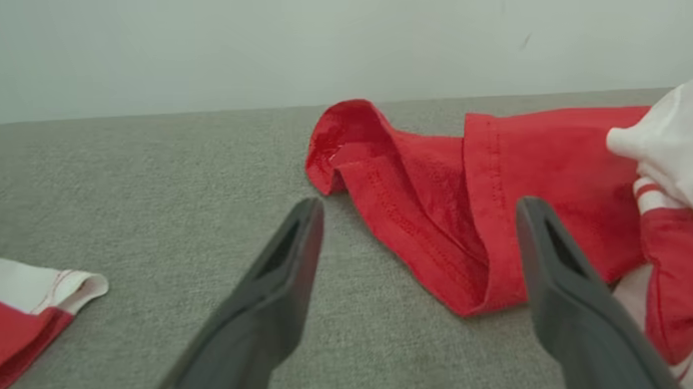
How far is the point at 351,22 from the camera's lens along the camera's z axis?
0.484 m

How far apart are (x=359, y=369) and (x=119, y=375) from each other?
0.080 m

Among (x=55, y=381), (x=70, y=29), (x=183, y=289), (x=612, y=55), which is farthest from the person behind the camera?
(x=612, y=55)

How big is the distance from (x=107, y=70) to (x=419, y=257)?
1.357ft

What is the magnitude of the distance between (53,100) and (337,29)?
282 millimetres

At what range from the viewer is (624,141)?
7.07 inches

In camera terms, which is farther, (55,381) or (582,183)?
(582,183)

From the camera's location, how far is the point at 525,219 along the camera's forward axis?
0.093 metres

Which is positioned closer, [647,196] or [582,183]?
[647,196]

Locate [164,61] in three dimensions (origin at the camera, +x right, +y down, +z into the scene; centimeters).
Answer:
(-17.4, -12.9, 48.7)

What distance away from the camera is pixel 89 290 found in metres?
0.194

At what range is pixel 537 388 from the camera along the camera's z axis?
0.504 ft

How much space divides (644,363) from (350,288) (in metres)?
0.139

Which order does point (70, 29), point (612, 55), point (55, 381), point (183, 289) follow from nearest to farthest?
point (55, 381) → point (183, 289) → point (70, 29) → point (612, 55)

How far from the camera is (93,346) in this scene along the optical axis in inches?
6.97

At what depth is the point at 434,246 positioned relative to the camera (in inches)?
7.87

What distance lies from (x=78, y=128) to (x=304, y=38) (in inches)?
8.91

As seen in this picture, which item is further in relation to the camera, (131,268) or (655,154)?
(131,268)

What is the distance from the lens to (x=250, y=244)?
0.219 m

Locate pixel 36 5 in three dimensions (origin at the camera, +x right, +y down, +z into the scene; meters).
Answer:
(-0.272, -0.167, 0.451)

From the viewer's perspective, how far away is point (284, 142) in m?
0.300

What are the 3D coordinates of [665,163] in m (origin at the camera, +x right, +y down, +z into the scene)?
(0.119, -0.012, 0.165)

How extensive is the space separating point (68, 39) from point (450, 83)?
0.374 metres
